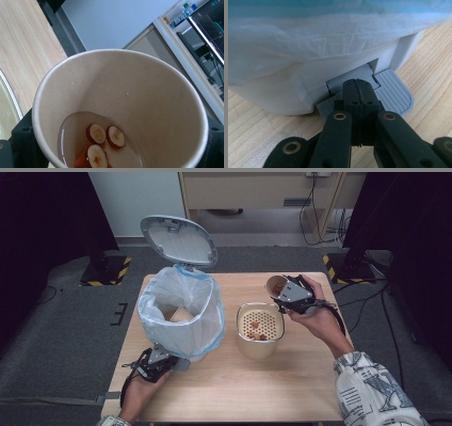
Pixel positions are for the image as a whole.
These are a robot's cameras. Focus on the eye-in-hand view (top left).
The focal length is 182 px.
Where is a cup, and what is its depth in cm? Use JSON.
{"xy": [136, 89], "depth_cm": 11.2}
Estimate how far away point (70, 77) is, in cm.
9.5
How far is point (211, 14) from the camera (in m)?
1.487
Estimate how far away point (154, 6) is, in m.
1.332
